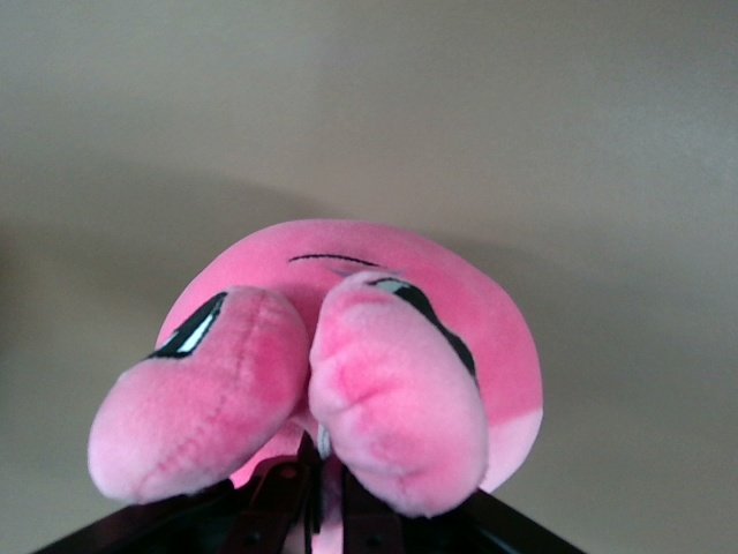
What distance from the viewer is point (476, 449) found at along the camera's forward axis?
99 mm

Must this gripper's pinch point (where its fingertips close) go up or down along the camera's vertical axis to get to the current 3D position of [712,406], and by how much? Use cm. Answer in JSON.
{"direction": "down", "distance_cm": 4.7}

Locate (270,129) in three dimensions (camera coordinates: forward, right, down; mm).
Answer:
(321, -73, -107)

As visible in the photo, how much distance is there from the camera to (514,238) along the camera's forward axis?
0.334 metres

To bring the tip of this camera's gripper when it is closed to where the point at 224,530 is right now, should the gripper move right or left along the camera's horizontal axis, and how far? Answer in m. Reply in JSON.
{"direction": "left", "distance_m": 0.024}

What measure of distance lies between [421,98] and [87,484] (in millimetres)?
487

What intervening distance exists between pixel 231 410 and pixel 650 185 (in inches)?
12.94

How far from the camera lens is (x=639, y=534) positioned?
41.8 cm

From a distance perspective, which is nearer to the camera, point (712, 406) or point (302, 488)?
point (302, 488)

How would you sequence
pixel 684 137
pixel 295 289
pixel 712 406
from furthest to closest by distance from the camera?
1. pixel 712 406
2. pixel 684 137
3. pixel 295 289

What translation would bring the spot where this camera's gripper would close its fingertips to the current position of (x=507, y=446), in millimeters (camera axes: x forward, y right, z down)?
(0, 61, 2)

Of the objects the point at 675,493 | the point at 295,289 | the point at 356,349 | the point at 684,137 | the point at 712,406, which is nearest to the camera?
the point at 356,349

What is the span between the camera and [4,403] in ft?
1.390

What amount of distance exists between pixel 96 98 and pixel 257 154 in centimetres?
12.4

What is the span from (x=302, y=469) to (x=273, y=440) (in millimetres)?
18

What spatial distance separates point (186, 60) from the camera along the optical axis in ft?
1.016

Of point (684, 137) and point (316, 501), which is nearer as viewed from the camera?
point (316, 501)

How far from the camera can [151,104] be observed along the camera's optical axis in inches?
12.65

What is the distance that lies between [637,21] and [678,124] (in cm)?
7.3

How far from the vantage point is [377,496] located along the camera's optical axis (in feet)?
0.340

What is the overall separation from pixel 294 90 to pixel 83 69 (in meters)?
0.154

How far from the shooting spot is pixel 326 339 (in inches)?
4.37

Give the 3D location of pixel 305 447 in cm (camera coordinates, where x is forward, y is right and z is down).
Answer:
(13.3, -2.0, 5.0)

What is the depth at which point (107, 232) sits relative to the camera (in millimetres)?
357

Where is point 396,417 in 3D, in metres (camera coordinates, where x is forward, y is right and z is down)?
(0.097, 0.005, 0.030)

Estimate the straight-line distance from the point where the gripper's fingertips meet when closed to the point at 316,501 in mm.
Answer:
40

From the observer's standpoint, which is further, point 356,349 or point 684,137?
point 684,137
